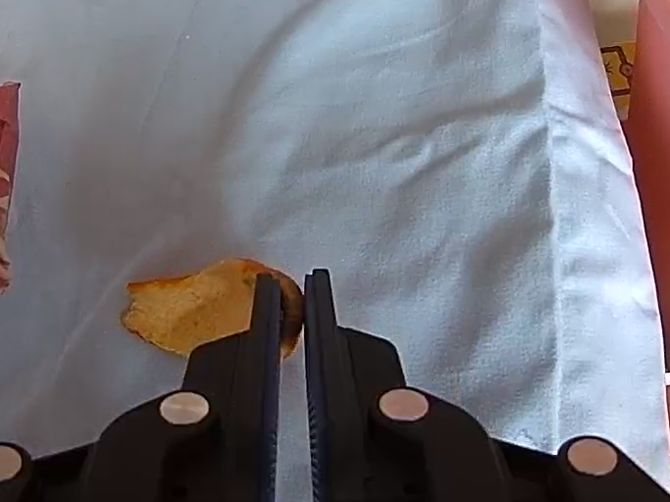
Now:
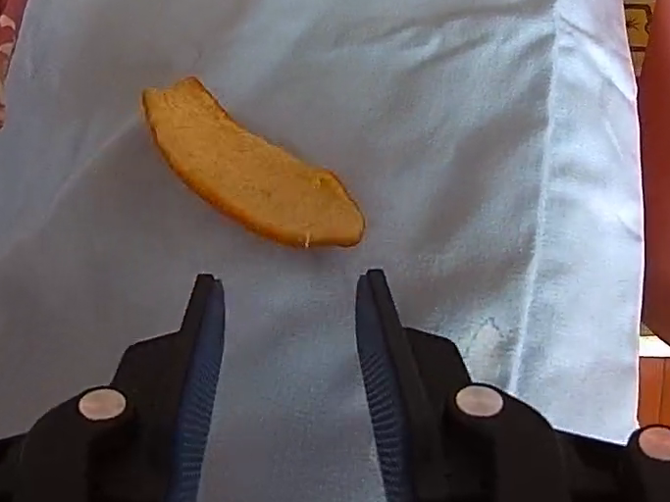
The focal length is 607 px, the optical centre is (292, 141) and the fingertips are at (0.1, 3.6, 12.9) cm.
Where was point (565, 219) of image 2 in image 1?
[582, 315]
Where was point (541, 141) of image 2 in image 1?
[549, 242]
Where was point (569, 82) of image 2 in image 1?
[567, 174]
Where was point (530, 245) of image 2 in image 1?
[552, 350]
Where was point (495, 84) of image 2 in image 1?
[495, 189]
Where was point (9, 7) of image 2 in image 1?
[0, 157]
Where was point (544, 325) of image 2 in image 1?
[576, 424]
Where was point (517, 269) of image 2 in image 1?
[542, 376]
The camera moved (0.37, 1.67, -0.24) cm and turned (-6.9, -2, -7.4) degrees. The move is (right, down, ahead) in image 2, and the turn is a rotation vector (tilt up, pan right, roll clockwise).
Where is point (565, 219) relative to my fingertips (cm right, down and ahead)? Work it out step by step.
In image 1: (582, 315)
Lens distortion: too large to triangulate
Estimated depth ≈ 13.4 cm
Right of the camera ≈ 6.5 cm
Down from the camera ≈ 1.9 cm
From the fingertips = (right, down, depth) - fingertips = (6.5, 1.9, 13.4) - (0.1, 3.6, 12.9) = (6.4, -1.7, 0.5) cm
Is that point where the fingertips would close? no
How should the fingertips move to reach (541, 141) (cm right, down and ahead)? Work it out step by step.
In image 1: (549, 242)
Lens distortion: too large to triangulate
Estimated depth ≈ 14.3 cm
Right of the camera ≈ 6.2 cm
Down from the camera ≈ 0.0 cm
From the fingertips = (right, down, depth) - fingertips = (6.2, 0.0, 14.3) - (0.1, 3.6, 12.9) = (6.1, -3.6, 1.4) cm
Is that point where the fingertips would close? no
